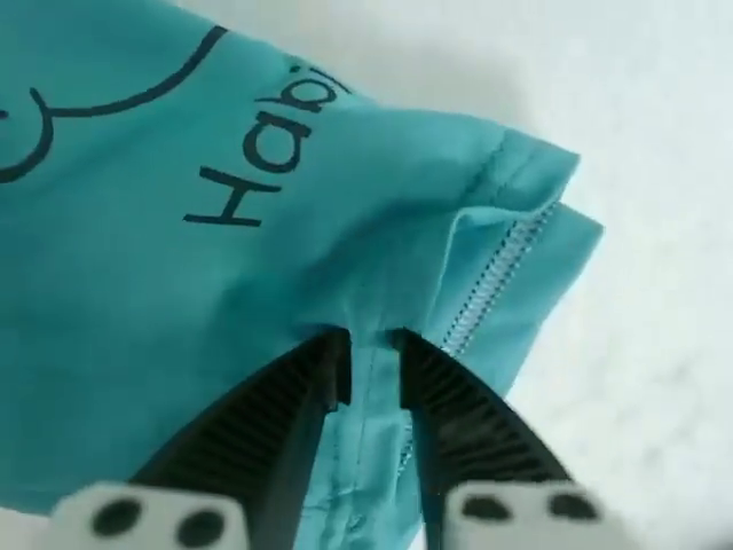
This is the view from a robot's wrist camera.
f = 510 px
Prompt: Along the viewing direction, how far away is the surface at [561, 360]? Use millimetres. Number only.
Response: 168

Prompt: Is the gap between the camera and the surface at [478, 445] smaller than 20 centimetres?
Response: yes

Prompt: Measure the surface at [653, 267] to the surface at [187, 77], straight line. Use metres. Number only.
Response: 0.143

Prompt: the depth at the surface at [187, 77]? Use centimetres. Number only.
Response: 12.8

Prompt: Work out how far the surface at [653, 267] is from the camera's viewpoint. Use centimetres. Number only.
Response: 15.9

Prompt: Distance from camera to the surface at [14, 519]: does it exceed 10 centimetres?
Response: yes

